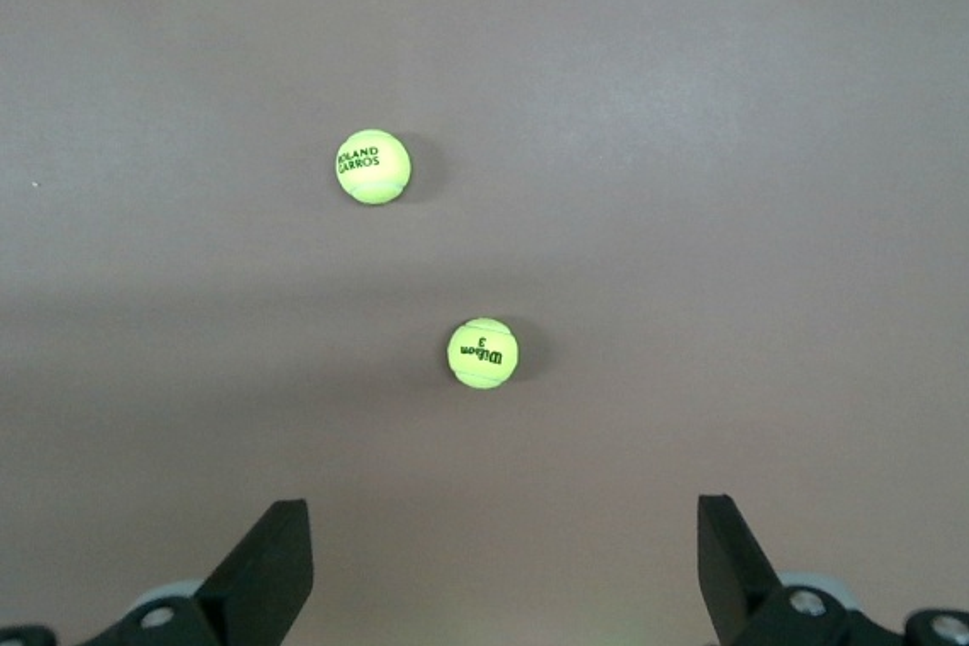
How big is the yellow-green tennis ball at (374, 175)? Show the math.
Actual size ≈ 6.6 cm
Opposite edges: (374, 130), (374, 203)
Size in pixels = 203 - 130 = 73 px
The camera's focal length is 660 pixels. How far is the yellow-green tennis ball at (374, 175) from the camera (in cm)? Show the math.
Depth = focal length · actual size / size in pixels = 660 · 6.6 / 73 = 59.7 cm
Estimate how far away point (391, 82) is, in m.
0.640
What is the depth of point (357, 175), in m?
0.595
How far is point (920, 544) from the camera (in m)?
0.710
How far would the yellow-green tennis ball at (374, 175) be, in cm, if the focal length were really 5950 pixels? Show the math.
Depth = focal length · actual size / size in pixels = 5950 · 6.6 / 73 = 537.9 cm
